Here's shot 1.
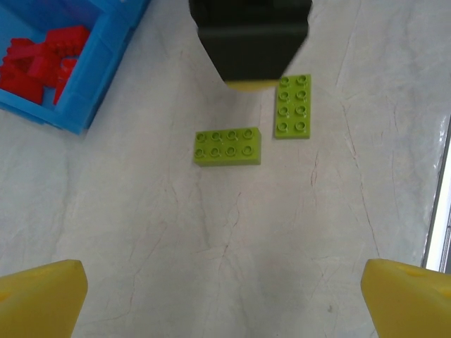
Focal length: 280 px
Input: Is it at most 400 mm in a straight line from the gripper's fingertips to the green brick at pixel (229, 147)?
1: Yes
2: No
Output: 1
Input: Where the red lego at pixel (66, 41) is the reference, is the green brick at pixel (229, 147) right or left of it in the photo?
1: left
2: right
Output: 2
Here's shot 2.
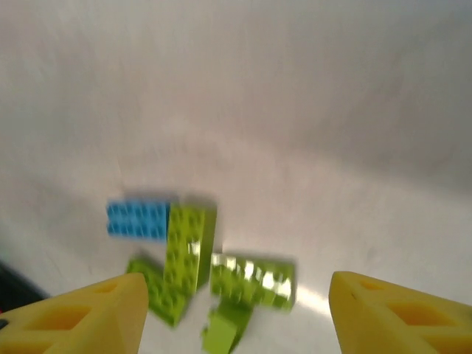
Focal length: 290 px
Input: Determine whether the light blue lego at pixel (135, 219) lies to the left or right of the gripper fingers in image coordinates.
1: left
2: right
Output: 1
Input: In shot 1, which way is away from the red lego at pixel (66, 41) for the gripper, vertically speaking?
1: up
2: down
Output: 2
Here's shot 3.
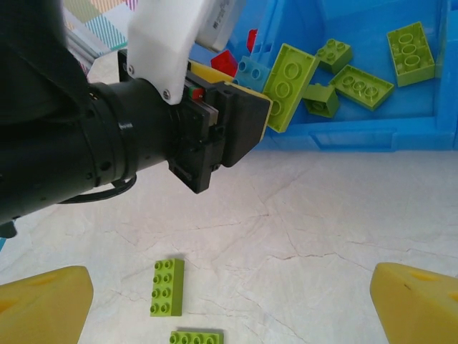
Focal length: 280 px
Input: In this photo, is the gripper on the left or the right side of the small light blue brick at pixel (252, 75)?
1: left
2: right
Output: 1
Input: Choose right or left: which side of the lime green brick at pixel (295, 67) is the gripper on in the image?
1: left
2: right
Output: 1
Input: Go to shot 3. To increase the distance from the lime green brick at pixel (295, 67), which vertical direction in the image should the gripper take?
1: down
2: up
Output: 1
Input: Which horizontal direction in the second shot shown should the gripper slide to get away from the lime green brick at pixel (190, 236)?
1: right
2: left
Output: 1
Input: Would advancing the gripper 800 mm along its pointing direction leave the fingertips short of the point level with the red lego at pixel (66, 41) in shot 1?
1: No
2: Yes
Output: 1
